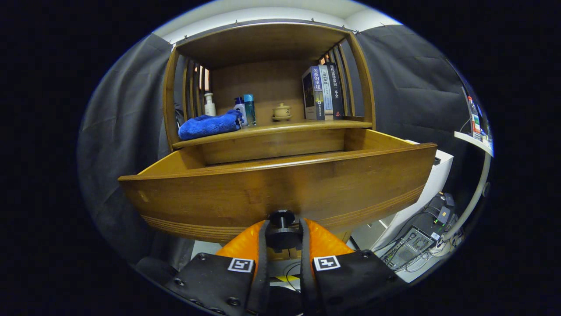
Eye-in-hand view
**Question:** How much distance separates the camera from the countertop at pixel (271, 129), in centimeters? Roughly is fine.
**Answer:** About 31 cm.

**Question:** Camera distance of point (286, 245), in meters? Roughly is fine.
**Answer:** About 0.11 m.

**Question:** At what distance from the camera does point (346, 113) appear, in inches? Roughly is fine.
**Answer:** About 18 in.

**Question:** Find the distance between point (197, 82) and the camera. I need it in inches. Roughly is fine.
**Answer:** About 15 in.

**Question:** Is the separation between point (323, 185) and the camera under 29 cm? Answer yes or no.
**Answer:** Yes.

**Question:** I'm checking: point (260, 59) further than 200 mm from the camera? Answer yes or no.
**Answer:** Yes.

